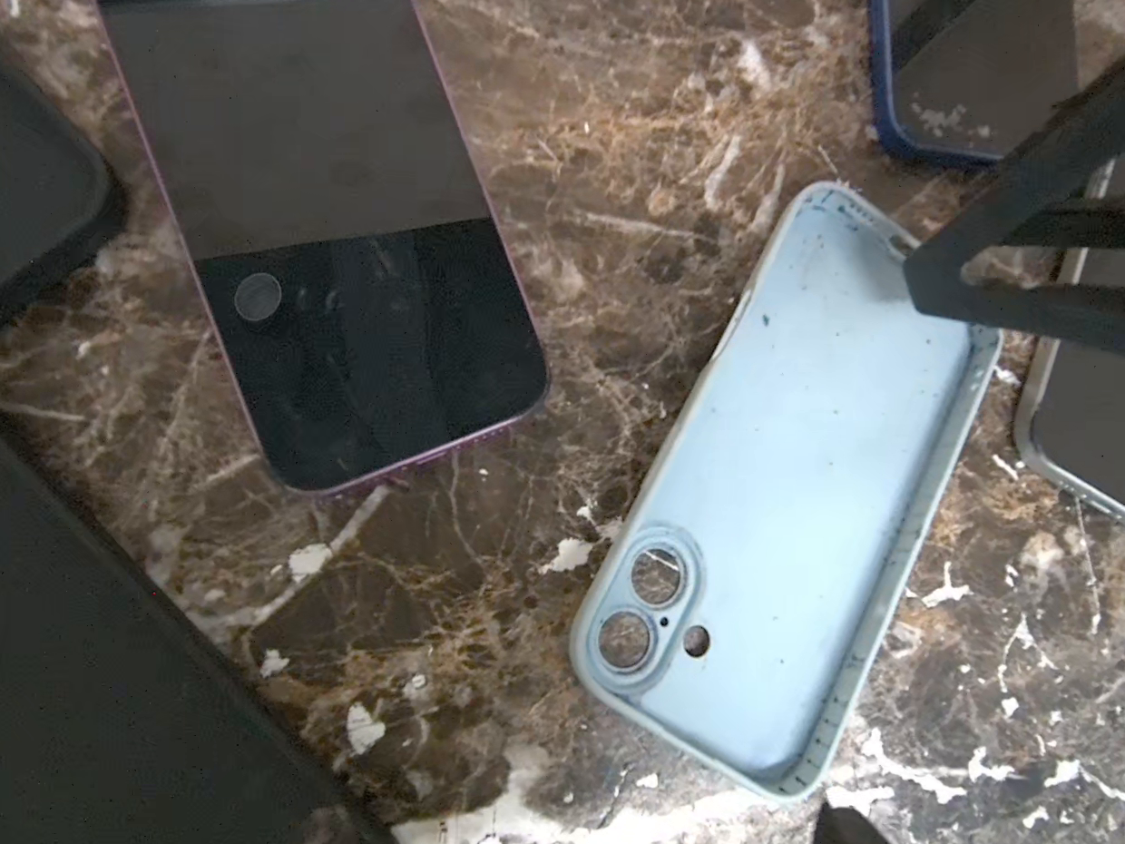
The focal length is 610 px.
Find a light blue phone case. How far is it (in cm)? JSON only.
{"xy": [782, 514], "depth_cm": 16.9}
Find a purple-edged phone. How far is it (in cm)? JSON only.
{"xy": [383, 348], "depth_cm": 14.7}
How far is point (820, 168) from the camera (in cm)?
18.5
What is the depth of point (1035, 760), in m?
0.179
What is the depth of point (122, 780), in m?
0.131
